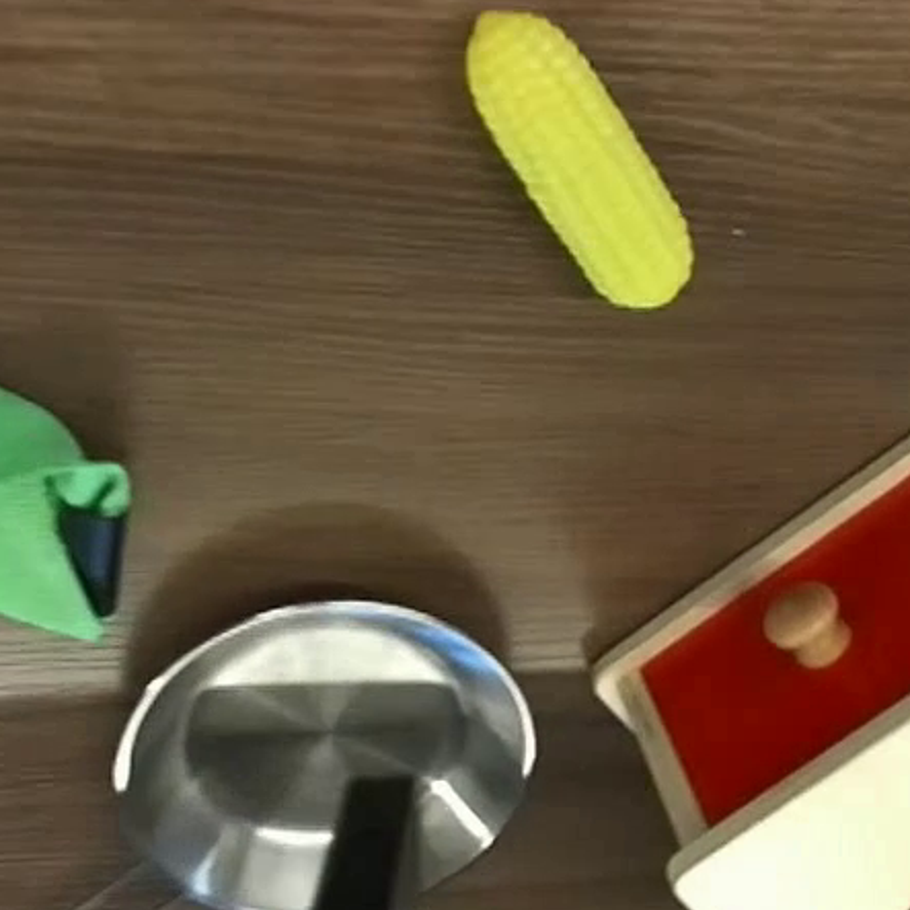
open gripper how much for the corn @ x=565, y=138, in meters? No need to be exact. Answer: 0.03 m
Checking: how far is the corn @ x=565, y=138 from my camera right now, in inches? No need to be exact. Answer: 15 in
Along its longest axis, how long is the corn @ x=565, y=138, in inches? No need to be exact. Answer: 4 in
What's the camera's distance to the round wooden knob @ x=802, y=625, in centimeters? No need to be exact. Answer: 49 cm
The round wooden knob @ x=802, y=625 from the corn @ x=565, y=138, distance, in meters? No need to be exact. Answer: 0.17 m
